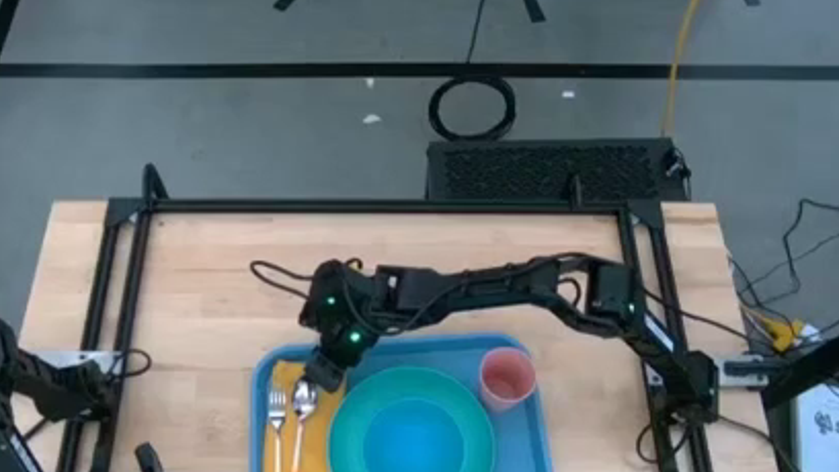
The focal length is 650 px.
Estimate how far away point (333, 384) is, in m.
0.895
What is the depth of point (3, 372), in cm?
65.6
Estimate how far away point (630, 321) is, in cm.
73.9
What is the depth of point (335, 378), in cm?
89.8
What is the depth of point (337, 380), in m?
0.898
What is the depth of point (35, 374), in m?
0.789
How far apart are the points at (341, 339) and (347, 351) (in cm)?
2.1
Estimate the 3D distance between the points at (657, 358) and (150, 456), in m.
0.653
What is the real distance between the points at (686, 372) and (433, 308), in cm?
35.4
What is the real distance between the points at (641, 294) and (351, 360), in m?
0.403
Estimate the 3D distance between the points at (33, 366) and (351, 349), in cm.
41.1
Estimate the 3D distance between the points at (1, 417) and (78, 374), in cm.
27.8
